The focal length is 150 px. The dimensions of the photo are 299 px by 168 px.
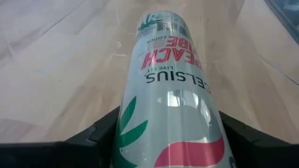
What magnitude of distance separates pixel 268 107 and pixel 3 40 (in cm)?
31.1

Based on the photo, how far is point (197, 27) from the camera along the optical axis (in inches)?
9.29

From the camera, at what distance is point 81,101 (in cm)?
13.8

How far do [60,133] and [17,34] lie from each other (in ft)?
0.557

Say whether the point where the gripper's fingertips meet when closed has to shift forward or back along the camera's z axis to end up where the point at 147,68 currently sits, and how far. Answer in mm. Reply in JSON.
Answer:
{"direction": "back", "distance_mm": 24}

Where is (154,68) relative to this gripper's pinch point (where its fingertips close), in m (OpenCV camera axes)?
(-0.008, -0.028, -0.026)

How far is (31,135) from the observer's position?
0.116m

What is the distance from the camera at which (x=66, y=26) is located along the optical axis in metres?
0.217

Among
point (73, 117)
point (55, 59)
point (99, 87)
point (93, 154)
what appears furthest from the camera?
point (55, 59)

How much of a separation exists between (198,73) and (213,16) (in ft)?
0.745

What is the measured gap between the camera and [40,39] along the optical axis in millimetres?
193

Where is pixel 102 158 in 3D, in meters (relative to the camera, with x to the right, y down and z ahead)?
(-0.021, 0.031, 0.064)

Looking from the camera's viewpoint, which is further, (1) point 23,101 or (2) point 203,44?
(2) point 203,44

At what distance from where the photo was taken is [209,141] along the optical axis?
0.061 m

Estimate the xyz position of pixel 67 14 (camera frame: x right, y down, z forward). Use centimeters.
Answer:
(-13.3, -11.3, 24.0)

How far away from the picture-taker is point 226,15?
27.1 cm

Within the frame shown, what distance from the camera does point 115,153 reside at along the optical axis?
0.069 m

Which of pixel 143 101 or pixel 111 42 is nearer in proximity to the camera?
pixel 143 101

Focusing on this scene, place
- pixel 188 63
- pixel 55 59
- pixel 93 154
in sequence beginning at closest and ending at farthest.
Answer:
1. pixel 93 154
2. pixel 188 63
3. pixel 55 59

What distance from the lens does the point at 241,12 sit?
0.930ft

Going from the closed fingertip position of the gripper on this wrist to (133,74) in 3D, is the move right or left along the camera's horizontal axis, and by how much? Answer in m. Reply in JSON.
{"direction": "left", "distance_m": 0.021}

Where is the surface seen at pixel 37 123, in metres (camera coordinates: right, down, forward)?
(-0.093, 0.031, 0.122)

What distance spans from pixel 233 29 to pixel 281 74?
103mm

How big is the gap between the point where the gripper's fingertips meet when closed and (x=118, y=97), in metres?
0.053

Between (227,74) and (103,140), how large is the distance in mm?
157

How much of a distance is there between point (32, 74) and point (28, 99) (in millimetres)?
34

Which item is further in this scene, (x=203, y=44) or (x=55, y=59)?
(x=203, y=44)
